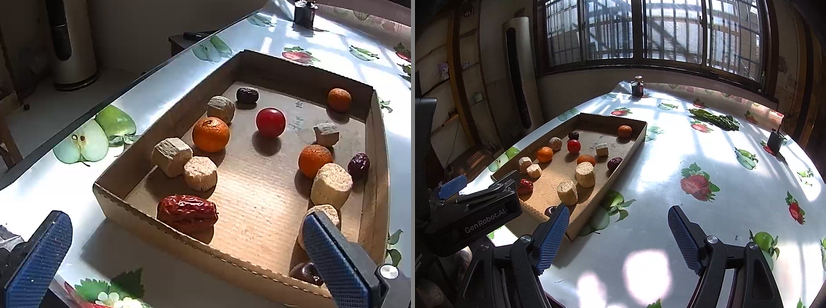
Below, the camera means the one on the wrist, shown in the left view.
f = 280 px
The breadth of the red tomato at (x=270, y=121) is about 0.031 m.
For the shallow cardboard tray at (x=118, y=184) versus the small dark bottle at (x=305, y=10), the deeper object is the small dark bottle.
